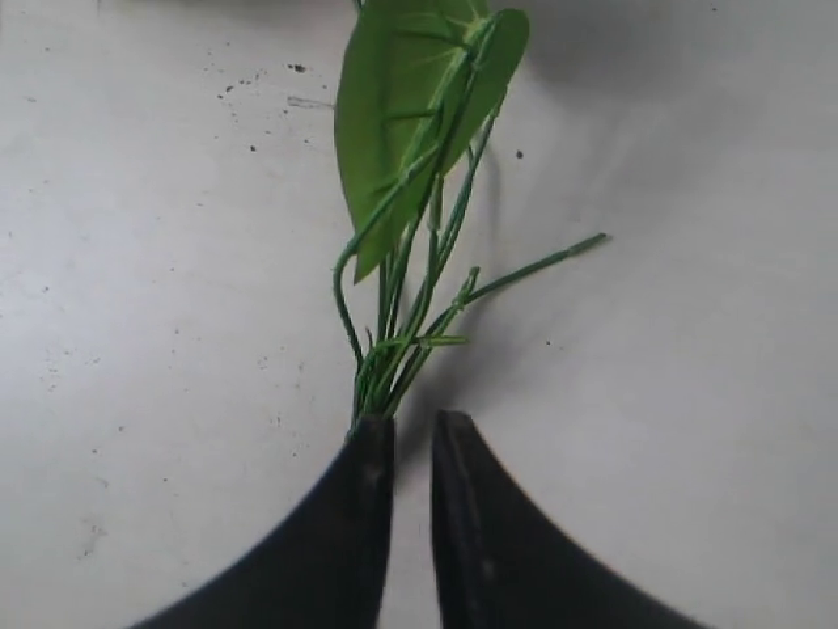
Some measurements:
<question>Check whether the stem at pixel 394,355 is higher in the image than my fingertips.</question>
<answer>yes</answer>
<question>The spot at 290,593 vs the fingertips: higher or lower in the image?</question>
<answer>lower</answer>
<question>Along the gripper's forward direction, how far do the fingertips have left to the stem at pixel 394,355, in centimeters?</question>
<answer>13.9</answer>
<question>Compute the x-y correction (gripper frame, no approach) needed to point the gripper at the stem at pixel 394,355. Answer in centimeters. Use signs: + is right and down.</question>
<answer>-0.7, 4.8</answer>
